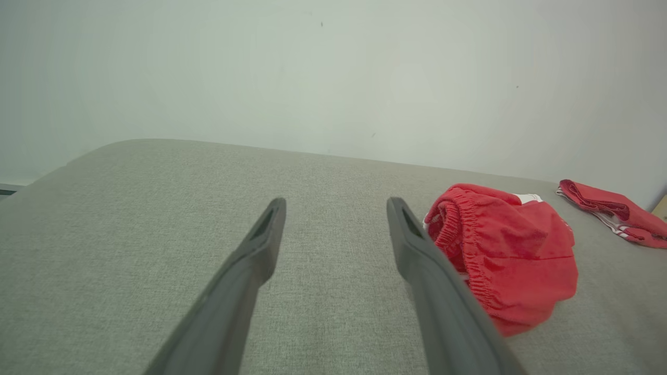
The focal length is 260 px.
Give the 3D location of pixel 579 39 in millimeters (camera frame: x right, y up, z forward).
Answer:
(660, 373, 630)

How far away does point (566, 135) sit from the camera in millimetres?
757

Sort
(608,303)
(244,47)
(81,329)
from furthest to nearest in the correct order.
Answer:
(244,47)
(608,303)
(81,329)

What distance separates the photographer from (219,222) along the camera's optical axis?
0.263 metres

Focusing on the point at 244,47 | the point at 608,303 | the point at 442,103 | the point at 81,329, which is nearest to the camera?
the point at 81,329

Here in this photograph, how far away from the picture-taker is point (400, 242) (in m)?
0.084

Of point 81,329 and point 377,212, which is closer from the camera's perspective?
point 81,329

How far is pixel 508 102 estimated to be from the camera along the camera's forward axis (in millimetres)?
696

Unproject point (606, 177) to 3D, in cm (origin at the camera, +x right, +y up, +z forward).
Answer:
(97.5, 0.8, 84.5)

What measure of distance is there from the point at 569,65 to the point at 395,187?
70.2cm

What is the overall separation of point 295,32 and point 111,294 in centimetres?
59.1

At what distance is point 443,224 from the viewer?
22.4 centimetres

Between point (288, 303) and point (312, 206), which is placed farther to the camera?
point (312, 206)

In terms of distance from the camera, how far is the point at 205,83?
61.8 cm

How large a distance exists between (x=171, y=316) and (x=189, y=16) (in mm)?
627

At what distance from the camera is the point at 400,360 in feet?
0.587

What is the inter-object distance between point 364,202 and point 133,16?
65.6 cm

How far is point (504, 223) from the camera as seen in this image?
0.219 meters

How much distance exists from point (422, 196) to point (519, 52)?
56.6 cm

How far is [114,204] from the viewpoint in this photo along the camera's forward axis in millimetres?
269

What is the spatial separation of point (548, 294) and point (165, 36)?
0.791 metres

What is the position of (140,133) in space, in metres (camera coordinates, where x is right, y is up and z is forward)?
(-0.502, 0.125, 0.660)

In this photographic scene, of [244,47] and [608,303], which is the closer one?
[608,303]
